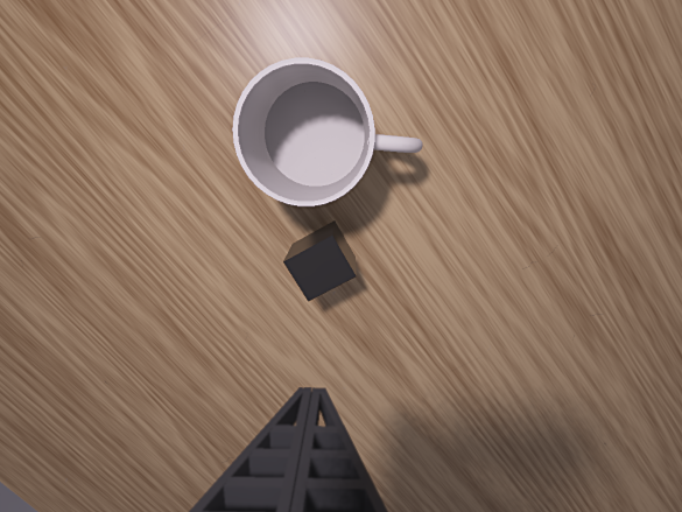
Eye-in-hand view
Euclidean distance to the mug at (308, 132) from fingertips: 9 inches
required lateral move for the spot at (482, 495): right
pre-approach gripper alignment for the spot at (120, 75): 7 inches left, then 5 inches up
end effector tip to the block at (321, 261) distance: 7 inches
lateral gap from the gripper to the spot at (656, 21): 10 inches right
axial distance tip to the spot at (120, 75): 9 inches
the spot at (656, 21) up/down from approach axis (gripper frame): 7 inches up
